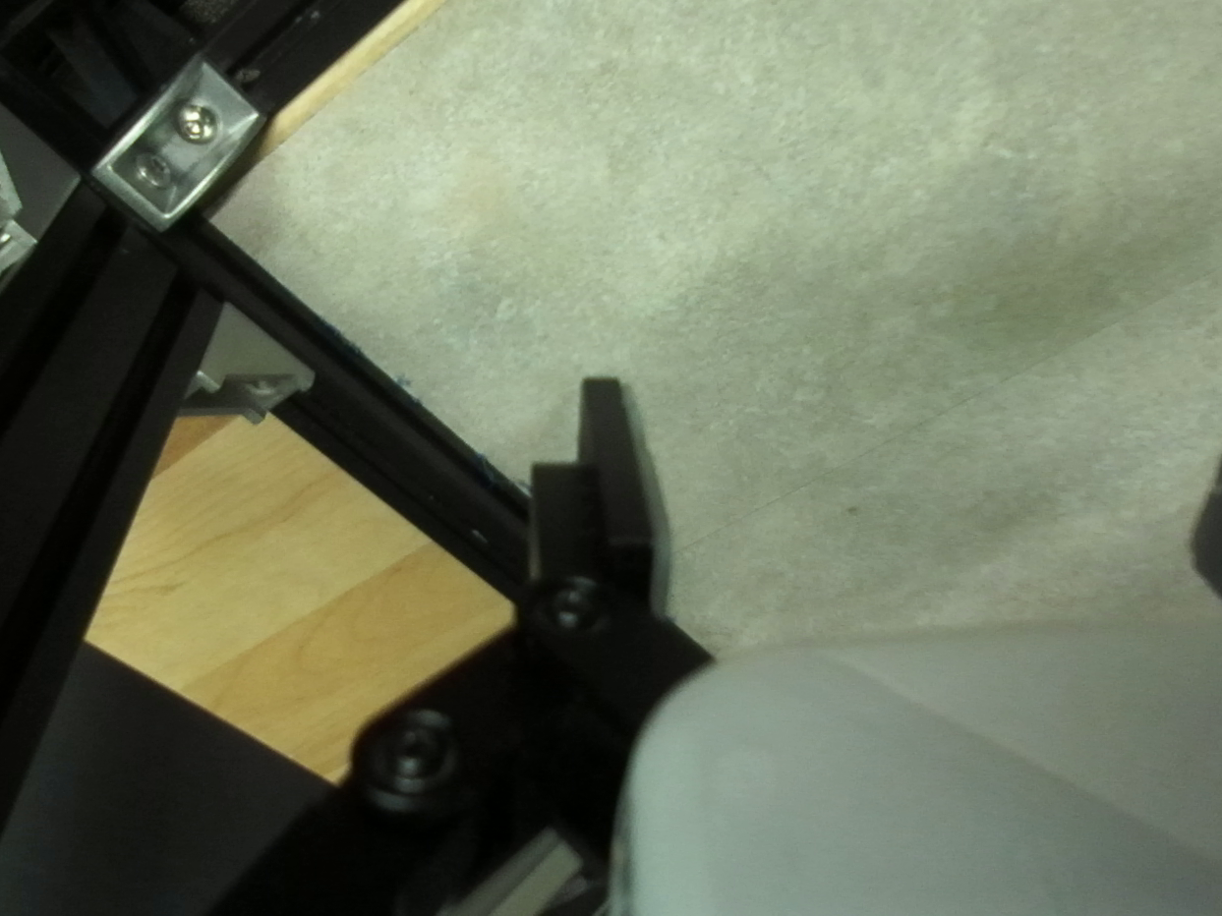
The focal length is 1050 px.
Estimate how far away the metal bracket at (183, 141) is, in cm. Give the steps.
Actual span ~ 3.4 cm
Opposite edges: (127, 202), (234, 87)
Span in pixels = sqrt((234 - 127)**2 + (202 - 87)**2) = 157 px
Distance = focal length * actual span / span in pixels = 1050 * 3.4 / 157 = 22.7 cm
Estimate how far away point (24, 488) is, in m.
0.171
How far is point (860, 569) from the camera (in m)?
0.325
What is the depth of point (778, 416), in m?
0.286
